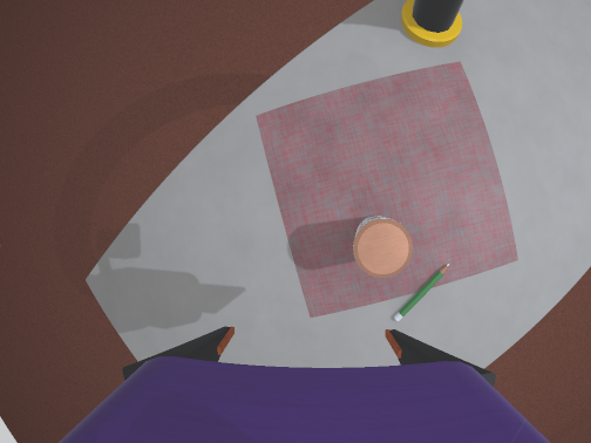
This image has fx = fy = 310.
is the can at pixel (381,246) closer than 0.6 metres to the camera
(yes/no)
yes
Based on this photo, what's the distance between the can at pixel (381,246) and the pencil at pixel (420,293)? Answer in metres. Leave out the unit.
0.158
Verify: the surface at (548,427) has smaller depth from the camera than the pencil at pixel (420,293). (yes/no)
no
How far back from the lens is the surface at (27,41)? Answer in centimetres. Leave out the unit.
149.3
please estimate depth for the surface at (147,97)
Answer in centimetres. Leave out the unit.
120.6
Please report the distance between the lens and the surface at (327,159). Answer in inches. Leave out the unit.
15.7
